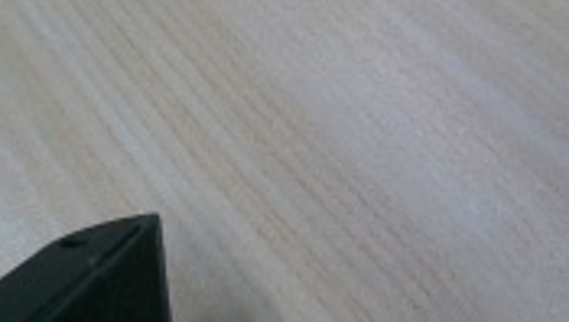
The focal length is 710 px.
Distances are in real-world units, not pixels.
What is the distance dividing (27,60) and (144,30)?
20 millimetres

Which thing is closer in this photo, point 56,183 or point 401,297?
point 401,297

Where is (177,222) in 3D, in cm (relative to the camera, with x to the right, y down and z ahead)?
(-1.6, 1.0, 11.4)

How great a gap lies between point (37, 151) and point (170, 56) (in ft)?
0.086

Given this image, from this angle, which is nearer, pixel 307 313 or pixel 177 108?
pixel 307 313

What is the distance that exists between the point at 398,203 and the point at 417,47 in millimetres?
30

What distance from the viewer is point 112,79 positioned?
0.425 feet

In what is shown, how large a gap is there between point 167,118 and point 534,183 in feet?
0.200

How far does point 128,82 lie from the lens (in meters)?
0.129

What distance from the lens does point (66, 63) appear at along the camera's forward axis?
13.3 cm

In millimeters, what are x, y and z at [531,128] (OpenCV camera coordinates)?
(40, -5, 110)

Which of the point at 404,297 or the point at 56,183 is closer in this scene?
the point at 404,297

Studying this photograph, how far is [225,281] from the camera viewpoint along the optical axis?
0.353ft

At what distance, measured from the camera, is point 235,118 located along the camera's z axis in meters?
0.121

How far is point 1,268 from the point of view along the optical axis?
0.115 meters

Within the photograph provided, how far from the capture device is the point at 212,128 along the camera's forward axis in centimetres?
12.1

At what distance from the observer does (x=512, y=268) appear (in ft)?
0.325

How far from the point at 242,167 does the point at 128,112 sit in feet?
0.075

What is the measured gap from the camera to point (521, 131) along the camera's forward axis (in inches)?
4.31

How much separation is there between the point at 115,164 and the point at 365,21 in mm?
48

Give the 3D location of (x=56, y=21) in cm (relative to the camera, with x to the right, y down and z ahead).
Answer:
(-3.9, -2.5, 13.8)
